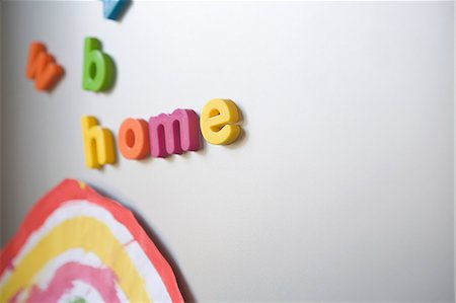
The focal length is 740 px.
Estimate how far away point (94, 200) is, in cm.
49.3
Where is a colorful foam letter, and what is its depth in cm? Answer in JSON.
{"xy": [96, 143], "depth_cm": 50.4}
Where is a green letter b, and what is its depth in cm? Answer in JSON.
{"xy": [96, 67], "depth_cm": 50.3}
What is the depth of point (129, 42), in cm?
49.0
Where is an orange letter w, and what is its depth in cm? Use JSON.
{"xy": [42, 67], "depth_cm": 55.8}
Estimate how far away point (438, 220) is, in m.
0.373
